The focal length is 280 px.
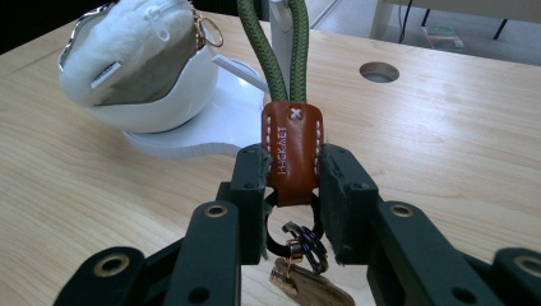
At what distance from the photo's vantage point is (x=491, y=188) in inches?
9.20

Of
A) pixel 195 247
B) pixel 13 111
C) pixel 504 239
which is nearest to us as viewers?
pixel 195 247

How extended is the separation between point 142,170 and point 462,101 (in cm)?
35.0

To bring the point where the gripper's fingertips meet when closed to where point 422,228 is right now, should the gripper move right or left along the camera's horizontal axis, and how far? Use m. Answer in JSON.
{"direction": "right", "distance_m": 0.027}

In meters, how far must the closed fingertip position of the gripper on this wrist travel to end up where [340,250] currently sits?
0.040

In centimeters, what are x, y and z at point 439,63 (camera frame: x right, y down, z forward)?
(22.4, -11.8, 36.3)

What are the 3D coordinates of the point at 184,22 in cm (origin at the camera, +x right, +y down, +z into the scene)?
(-6.6, -10.0, 21.2)

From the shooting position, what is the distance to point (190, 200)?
23.9cm

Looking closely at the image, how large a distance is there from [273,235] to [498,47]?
1952 mm

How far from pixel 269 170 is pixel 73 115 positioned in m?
0.332

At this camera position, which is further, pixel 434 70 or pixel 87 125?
pixel 434 70

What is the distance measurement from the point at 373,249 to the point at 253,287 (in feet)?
0.450

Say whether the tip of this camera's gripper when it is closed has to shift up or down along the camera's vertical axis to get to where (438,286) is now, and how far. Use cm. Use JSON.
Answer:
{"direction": "down", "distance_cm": 1.7}

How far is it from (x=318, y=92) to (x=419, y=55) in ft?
0.539

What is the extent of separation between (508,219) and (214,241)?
25.3 centimetres

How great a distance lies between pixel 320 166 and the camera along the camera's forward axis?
9.7 cm

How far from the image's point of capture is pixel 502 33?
1.637m

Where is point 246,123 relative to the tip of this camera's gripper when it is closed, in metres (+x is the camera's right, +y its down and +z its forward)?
(-0.032, -0.037, 0.171)

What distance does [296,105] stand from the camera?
0.312 ft

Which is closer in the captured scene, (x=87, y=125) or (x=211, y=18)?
(x=87, y=125)

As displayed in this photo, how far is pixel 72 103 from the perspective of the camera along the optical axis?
1.122ft

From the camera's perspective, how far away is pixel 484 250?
0.199 m

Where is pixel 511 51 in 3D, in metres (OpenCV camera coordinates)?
(1.316, -0.552, 1.504)

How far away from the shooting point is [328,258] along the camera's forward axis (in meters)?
0.201

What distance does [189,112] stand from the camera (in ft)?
0.842

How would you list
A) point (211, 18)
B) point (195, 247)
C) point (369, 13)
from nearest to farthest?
point (195, 247)
point (211, 18)
point (369, 13)
